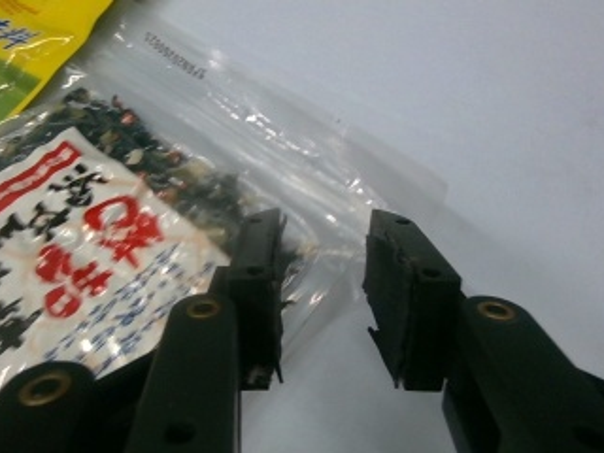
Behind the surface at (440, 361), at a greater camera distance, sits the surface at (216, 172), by 9.9cm.
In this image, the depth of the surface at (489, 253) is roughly 17.0cm.
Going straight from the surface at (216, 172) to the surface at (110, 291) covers 6.8cm.
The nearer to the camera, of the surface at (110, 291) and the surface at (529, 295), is the surface at (110, 291).
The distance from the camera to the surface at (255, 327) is 7.6cm.
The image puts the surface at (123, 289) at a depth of 13.6cm.
